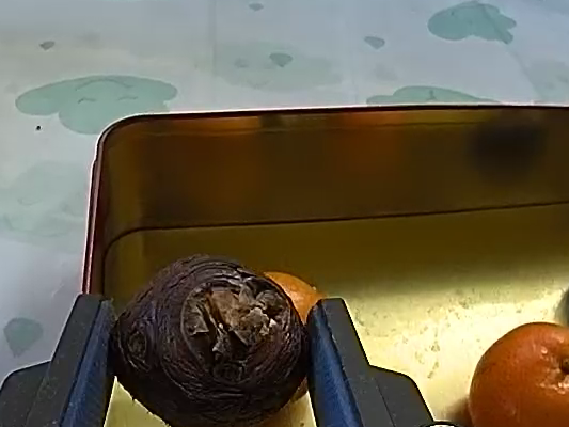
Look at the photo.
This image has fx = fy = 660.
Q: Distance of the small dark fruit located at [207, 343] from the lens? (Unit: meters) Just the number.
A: 0.107
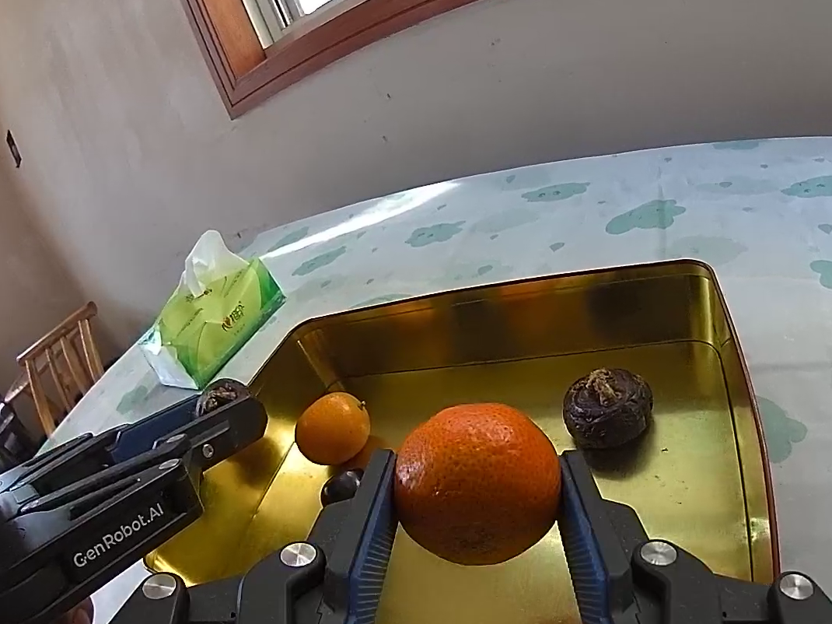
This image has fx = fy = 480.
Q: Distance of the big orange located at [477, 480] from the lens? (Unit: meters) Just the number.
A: 0.098
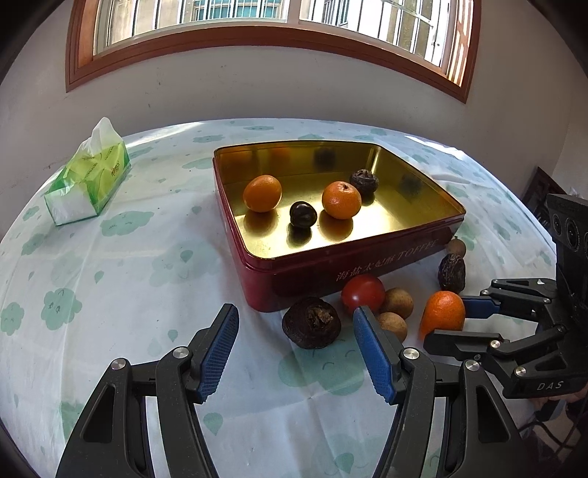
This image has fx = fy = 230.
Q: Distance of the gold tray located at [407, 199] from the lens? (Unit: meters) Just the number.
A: 0.277
